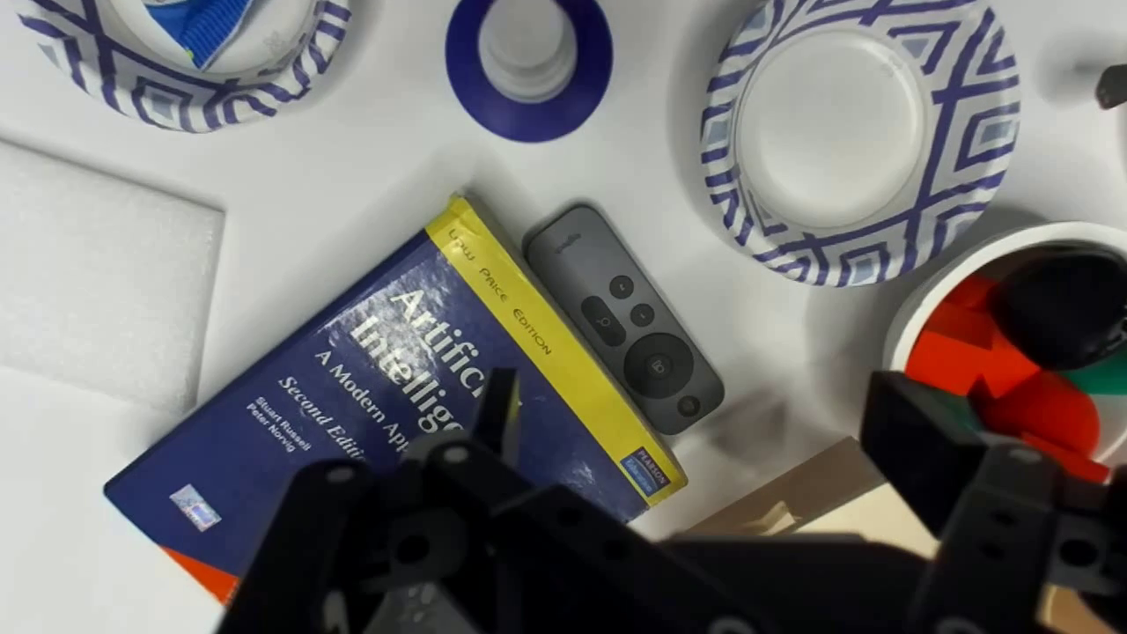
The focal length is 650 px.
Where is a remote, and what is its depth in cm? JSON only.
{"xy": [625, 317], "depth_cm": 35.1}
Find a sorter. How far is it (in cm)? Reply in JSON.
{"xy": [813, 480], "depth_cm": 36.2}
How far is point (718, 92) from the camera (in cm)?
29.4
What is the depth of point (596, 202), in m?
0.34
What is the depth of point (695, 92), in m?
0.33
